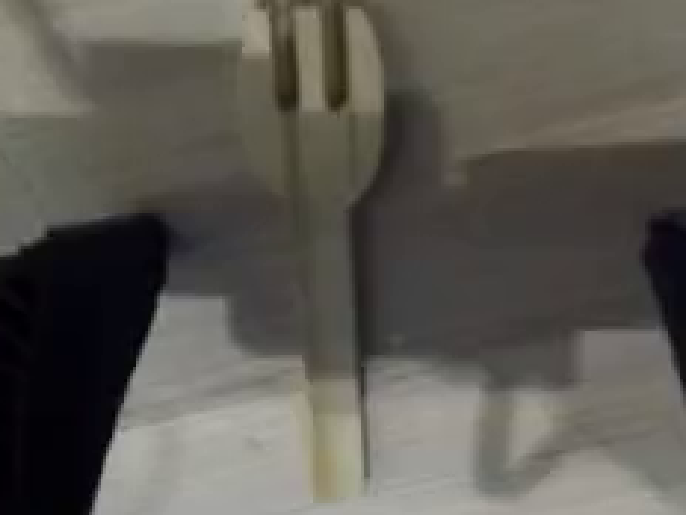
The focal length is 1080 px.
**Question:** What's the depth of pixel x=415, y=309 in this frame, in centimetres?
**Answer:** About 21.6 cm

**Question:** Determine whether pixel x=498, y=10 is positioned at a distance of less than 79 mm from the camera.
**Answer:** No

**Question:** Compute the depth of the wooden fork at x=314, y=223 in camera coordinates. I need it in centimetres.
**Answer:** About 20.2 cm

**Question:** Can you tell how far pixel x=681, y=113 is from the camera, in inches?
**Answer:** About 7.4 in

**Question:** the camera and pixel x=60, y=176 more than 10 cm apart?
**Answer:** Yes

